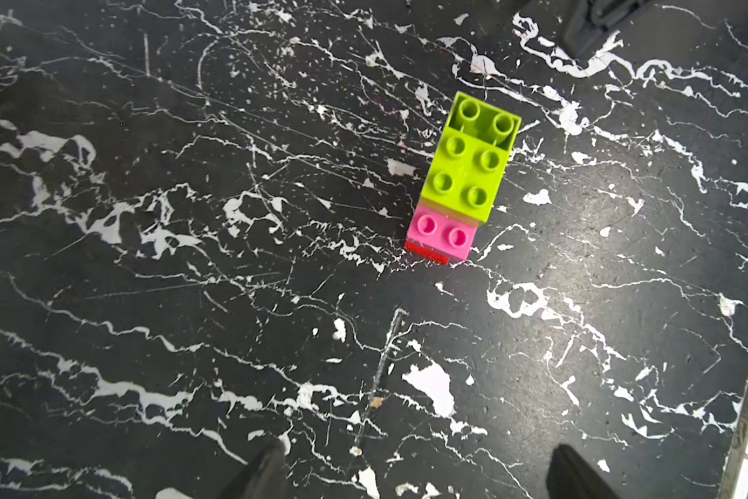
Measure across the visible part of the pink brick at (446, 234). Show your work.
Physical size ≈ 3.0 cm
Edge pixels: (412, 220), (470, 244)
Size in pixels = √((470 − 412)² + (244 − 220)²) = 63 px
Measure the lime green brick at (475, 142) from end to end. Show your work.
Physical size ≈ 4.8 cm
Edge pixels: (453, 210), (489, 105)
Size in pixels = √((489 − 453)² + (210 − 105)²) = 111 px
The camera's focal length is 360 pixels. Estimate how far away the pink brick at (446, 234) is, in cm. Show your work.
Depth = focal length × physical size / size in pixels = 360 × 3.0 / 63 = 17.1 cm
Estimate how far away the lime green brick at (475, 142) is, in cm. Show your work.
Depth = focal length × physical size / size in pixels = 360 × 4.8 / 111 = 15.6 cm
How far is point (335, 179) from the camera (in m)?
0.253
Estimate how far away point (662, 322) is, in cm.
26.2
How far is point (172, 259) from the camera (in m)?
0.246
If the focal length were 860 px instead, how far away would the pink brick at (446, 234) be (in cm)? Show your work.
Depth = focal length × physical size / size in pixels = 860 × 3.0 / 63 = 41.0 cm
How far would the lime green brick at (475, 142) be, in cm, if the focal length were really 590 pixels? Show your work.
Depth = focal length × physical size / size in pixels = 590 × 4.8 / 111 = 25.5 cm
